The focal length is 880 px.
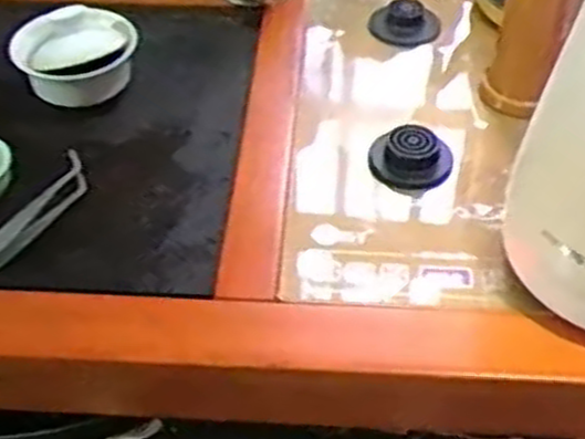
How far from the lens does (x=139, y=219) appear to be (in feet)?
1.924

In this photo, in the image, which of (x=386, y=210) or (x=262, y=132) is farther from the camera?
(x=386, y=210)

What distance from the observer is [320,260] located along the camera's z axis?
1.780ft

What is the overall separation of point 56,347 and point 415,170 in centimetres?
26.5

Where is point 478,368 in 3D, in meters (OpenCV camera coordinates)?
(0.101, 0.081, 0.475)

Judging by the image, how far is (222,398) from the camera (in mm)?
515

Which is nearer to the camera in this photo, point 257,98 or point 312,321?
point 312,321

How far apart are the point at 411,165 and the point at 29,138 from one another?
11.12 inches

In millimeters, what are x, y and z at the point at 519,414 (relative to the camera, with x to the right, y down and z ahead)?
(130, 111, 500)

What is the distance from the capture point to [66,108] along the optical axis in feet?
2.224

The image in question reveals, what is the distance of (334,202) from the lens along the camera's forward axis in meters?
1.363

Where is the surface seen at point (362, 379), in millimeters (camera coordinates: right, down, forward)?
(38, 88, 480)

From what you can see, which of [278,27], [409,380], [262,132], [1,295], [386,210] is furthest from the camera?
[386,210]

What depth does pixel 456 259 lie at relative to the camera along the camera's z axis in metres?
0.540

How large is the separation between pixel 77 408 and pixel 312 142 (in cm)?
79.7

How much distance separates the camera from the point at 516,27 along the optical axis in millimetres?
622

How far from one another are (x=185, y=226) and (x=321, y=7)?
30.9 cm

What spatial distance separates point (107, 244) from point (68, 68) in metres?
0.158

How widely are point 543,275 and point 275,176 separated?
19.0 centimetres

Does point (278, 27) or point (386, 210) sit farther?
point (386, 210)

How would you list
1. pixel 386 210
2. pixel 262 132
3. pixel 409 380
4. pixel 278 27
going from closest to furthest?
pixel 409 380 → pixel 262 132 → pixel 278 27 → pixel 386 210

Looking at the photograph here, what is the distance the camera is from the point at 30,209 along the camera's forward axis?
1.925ft

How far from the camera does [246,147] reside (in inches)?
24.51
